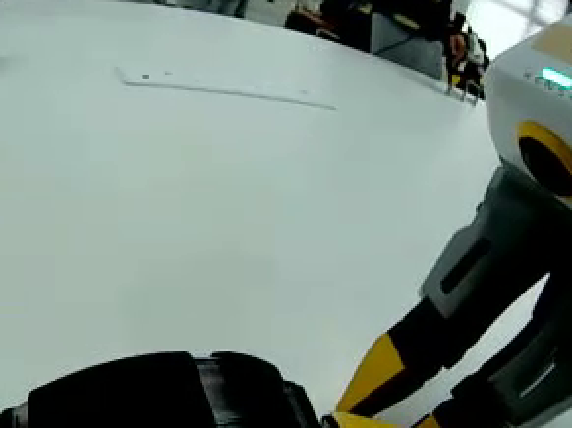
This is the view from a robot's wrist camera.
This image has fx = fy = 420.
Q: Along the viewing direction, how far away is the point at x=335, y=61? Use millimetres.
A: 926mm
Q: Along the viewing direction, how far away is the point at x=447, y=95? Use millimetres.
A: 1230mm
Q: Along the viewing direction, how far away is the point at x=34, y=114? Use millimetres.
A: 301mm
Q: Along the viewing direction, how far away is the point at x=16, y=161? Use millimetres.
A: 241mm
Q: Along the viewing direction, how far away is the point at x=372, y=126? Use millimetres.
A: 579mm
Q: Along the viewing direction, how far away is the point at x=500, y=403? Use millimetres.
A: 123mm
